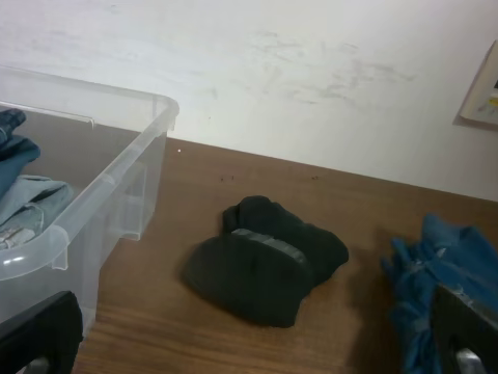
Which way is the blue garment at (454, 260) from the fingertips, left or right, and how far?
0.220 metres right
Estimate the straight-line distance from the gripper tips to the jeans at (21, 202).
0.278 metres
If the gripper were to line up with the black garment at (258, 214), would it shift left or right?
right
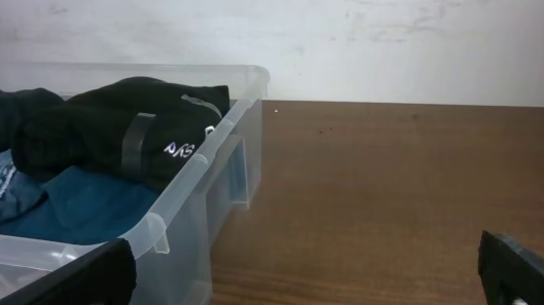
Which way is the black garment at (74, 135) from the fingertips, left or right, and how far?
0.154 metres left
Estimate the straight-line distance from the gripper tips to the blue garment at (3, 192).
0.257 metres
